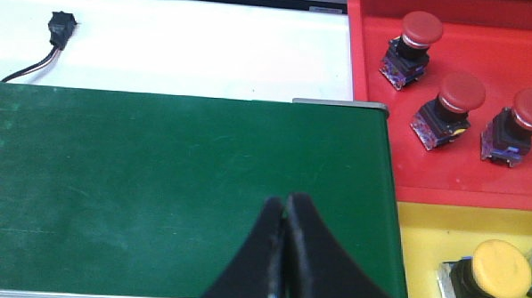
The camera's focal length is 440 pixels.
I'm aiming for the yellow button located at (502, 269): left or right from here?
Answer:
From what I can see, right.
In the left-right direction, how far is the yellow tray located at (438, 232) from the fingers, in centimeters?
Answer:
Maybe 12.7 centimeters right.
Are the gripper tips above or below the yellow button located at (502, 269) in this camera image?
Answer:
In the camera image, the gripper tips are above the yellow button located at (502, 269).
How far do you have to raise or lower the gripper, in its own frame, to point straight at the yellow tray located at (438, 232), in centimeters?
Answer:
Move the gripper 15.5 centimeters down.
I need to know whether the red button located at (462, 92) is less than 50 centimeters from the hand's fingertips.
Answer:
Yes
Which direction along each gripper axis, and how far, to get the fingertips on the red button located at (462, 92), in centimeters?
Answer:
Move the gripper 14.1 centimeters right, 4.1 centimeters down and 24.4 centimeters forward.
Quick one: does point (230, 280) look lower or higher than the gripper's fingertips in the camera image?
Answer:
In the camera image, point (230, 280) appears lower than the gripper's fingertips.
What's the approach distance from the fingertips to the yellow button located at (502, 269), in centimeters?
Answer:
Approximately 13.2 centimeters.
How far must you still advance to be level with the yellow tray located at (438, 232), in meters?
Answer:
Something like 0.214 meters.
